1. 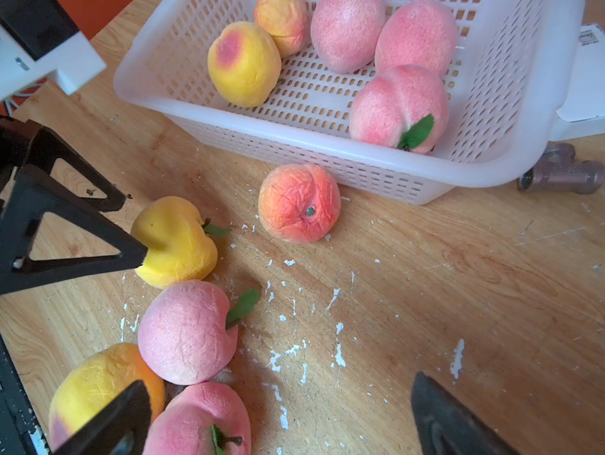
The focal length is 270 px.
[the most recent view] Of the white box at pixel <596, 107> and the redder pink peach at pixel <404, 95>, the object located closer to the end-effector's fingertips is the redder pink peach.
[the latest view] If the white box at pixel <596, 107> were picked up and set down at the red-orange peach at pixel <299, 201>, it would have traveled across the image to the left.
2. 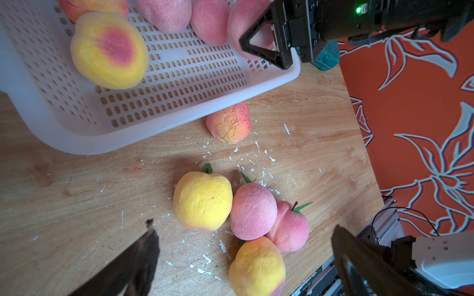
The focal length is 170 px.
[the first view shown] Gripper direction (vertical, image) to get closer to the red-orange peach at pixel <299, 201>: up.
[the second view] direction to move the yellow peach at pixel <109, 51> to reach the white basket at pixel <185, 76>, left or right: right
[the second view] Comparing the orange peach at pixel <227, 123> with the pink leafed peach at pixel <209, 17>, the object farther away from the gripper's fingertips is the pink leafed peach.
